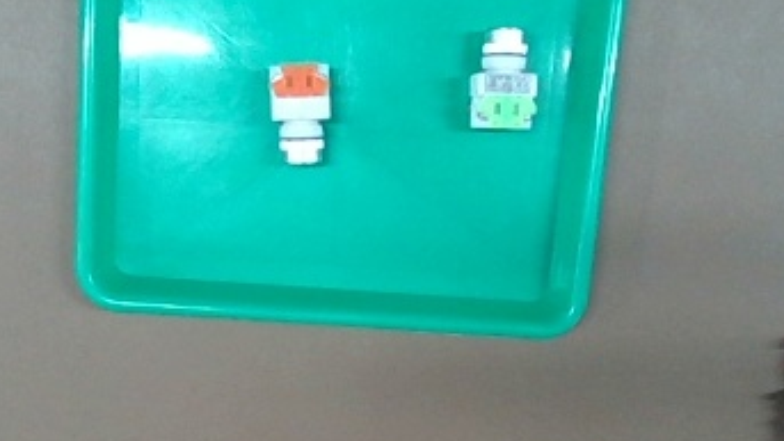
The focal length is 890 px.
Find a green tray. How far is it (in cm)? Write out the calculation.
Location: (440, 225)
Edge pixels: (80, 104), (605, 143)
Span in the image = √((605 − 80)² + (143 − 104)²) = 526 px
Actual span ≈ 33.5 cm
Distance from the camera = focal length × actual span ÷ span in the image = 890 × 33.5 ÷ 526 = 56.7 cm
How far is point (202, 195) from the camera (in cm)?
59.5
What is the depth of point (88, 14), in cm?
54.9
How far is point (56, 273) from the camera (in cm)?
60.3
